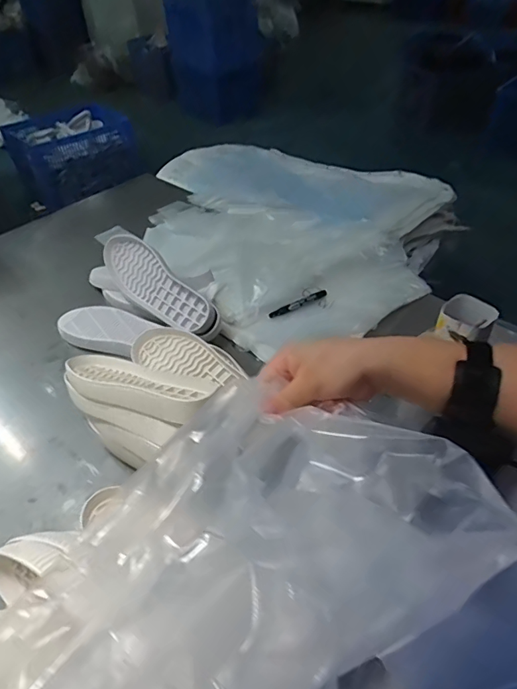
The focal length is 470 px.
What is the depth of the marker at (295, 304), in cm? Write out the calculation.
Edge pixels: (268, 317), (326, 291)
Actual size across the line of sight: about 10.9 cm
Size in pixels = sqrt((326 - 268)^2 + (317 - 291)^2) = 64 px
Distance from the camera = focal length * actual size / size in pixels = 470 * 10.9 / 64 = 80.0 cm
